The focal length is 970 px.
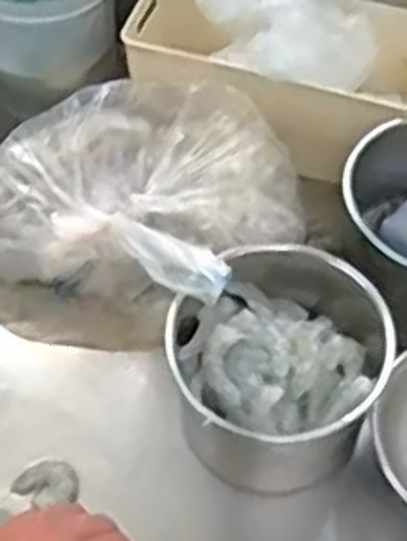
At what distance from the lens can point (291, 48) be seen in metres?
0.779

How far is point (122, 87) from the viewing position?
0.797 meters

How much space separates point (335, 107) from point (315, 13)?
8.0cm

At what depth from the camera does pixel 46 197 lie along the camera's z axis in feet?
2.579

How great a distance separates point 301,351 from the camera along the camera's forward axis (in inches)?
26.90

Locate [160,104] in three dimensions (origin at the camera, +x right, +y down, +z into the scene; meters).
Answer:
(-0.036, -0.137, 0.786)

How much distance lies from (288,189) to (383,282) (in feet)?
0.355

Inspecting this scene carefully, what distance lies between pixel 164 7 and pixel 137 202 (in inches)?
9.83

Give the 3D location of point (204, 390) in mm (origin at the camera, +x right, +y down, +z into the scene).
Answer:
(0, 85, 693)

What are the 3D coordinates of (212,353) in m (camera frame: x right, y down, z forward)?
(0.006, 0.059, 0.701)

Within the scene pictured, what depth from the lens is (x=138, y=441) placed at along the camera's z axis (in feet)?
2.451

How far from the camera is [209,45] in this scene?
0.903 m

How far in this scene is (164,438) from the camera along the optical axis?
75.3 centimetres

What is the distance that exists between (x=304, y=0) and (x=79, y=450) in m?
0.406

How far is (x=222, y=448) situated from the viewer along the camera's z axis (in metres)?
0.722

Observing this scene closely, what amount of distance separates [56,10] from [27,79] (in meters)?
0.092

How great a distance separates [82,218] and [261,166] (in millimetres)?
147

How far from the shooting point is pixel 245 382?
2.253 ft
